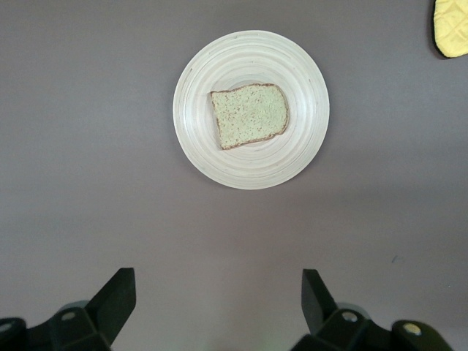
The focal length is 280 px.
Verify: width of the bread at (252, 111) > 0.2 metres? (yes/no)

no

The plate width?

0.300 metres

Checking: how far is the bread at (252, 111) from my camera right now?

0.559 metres

